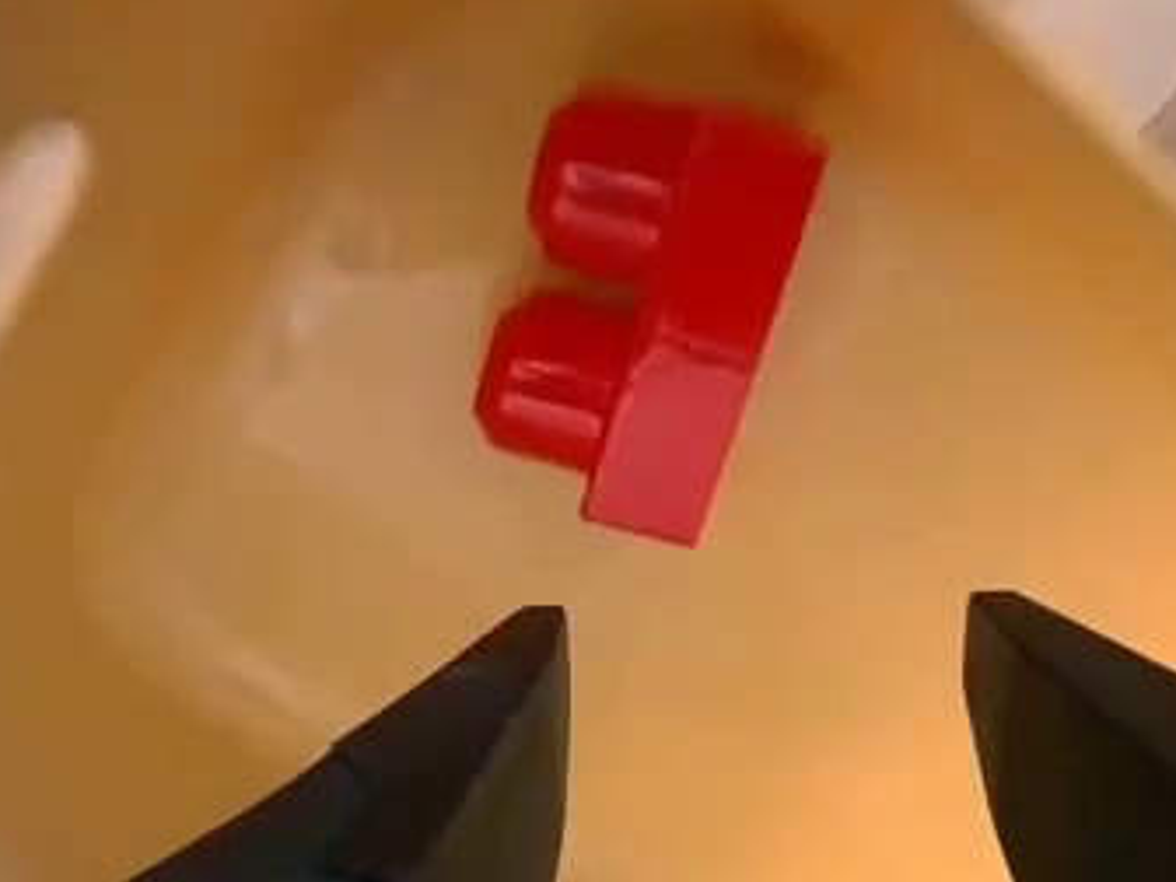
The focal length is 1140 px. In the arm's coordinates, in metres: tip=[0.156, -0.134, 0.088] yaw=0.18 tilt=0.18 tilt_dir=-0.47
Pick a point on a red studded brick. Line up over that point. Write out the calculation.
Red studded brick: pixel (652, 306)
Where the gripper would land: (653, 410)
Gap right in the picture: about 0.000 m
Gap up in the picture: about 0.015 m
Picture right, in the arm's axes = (cos(yaw), sin(yaw)) = (cos(0.18), sin(0.18)) = (0.984, 0.179)
Picture up, in the arm's axes = (-sin(yaw), cos(yaw)) = (-0.179, 0.984)
Move = gap right * picture right + gap up * picture up = 0.000 * (0.984, 0.179) + 0.015 * (-0.179, 0.984) = (-0.003, 0.015) m
Goal = tip + move = (0.156, -0.134) + (-0.003, 0.015) = (0.153, -0.119) m
Length of the move = sqrt((-0.003)^2 + 0.015^2) = 0.015 m
Lined up before the move (within 0.02 m)? 0.015 < 0.02, so yes
